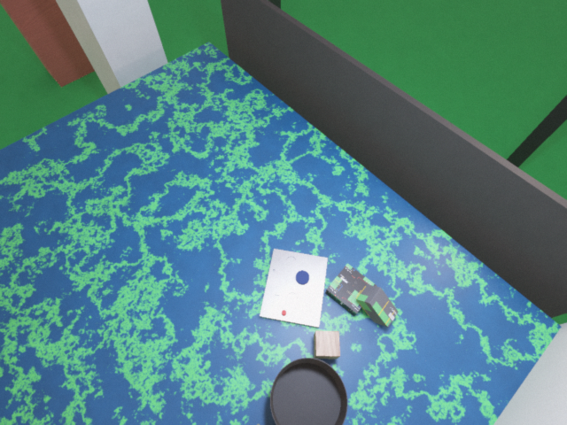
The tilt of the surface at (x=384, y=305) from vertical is 51°.
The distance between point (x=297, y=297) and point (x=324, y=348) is 5.7 inches.
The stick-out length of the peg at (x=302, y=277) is 0.4 inches.
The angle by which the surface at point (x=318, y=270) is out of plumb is 90°.
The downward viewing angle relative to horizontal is 61°.
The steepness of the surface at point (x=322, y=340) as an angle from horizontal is 0°.
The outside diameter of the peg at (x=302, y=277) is 1.4 inches.
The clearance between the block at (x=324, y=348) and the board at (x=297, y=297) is 0.6 inches.
